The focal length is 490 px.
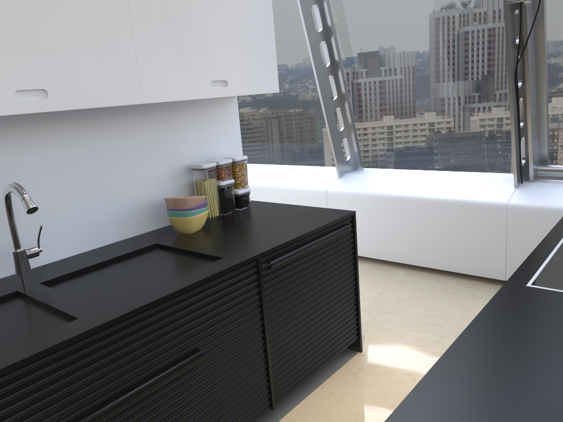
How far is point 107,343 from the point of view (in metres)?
1.58

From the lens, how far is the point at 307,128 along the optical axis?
4865 mm

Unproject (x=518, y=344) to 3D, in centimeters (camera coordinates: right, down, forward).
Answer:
(60, 33, 122)

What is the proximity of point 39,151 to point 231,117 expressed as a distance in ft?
3.90

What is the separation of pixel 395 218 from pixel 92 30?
2.79m

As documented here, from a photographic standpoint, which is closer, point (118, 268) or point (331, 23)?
point (118, 268)

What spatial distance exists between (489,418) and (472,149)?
3302 mm

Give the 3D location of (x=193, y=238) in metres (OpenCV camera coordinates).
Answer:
(-0.43, 0.13, 2.41)

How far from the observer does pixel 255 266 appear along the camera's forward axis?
210cm

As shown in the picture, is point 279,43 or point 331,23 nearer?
point 331,23

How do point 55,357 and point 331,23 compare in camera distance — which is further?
point 331,23

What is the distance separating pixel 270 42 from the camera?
2.72m

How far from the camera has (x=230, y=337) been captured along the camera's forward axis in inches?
79.3

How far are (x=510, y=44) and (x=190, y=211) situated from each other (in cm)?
230

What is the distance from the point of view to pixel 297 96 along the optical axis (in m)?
4.74

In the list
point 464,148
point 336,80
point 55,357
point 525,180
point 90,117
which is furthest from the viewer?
point 336,80

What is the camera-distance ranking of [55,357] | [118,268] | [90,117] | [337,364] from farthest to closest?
1. [337,364]
2. [90,117]
3. [118,268]
4. [55,357]

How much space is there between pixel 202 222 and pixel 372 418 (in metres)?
1.26

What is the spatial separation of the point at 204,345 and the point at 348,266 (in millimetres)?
1052

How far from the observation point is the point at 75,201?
90.0 inches

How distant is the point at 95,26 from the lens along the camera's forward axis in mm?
1932

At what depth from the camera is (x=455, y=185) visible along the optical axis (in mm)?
3829

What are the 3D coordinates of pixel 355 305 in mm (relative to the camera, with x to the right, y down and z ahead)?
(423, 539, 2786)
